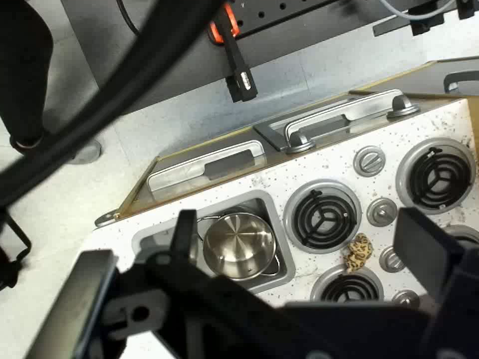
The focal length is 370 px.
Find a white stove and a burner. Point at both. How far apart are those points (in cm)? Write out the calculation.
White stove: pixel (341, 181), depth ≈ 62.6 cm
Burner: pixel (323, 212), depth ≈ 62.9 cm
Difference across the image ≈ 6.2 cm
Depth difference = 62.9 - 62.6 = 0.3 cm
Total distance = √(difference across the image² + depth difference²) = √(6.2² + 0.3²) = 6.2 cm
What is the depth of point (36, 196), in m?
1.226
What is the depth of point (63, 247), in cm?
129.1
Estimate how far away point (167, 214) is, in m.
0.620
